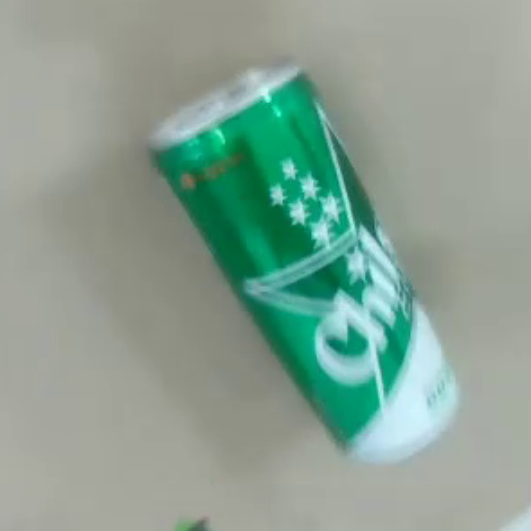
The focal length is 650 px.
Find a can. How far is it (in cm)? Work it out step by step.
Pixel: (305, 258)
Opposite edges: (247, 309), (384, 232)
Size in pixels = sqrt((384 - 247)**2 + (309 - 232)**2) = 157 px
True size ~ 4.8 cm
Distance from the camera = focal length * true size / size in pixels = 650 * 4.8 / 157 = 19.9 cm
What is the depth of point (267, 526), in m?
0.280
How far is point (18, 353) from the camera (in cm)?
21.3
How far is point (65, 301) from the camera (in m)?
0.213
